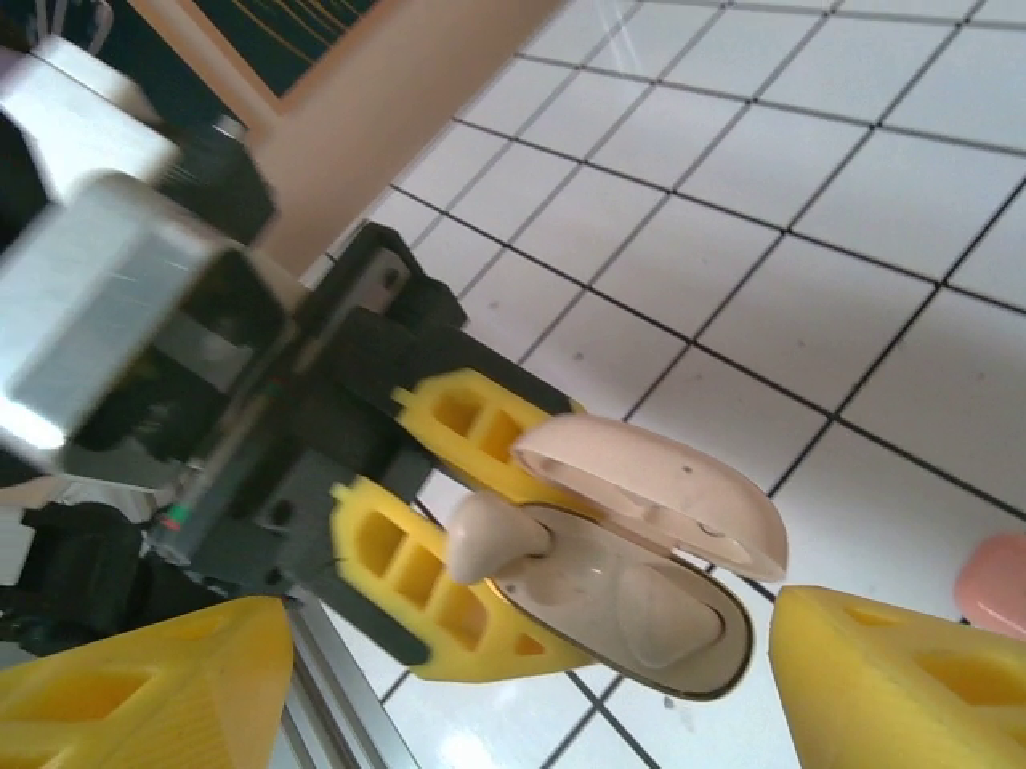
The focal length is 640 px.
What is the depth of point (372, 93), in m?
0.693
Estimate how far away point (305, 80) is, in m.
0.647
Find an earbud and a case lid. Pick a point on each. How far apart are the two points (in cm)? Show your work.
Earbud: at (492, 532), depth ≈ 11.4 cm
Case lid: at (661, 489), depth ≈ 10.8 cm
Difference across the image ≈ 3.0 cm
Depth difference = 11.4 − 10.8 = 0.6 cm
Distance = √(difference across the image² + depth difference²) = √(3.0² + 0.6²) = 3.1 cm
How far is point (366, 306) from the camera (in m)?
0.166
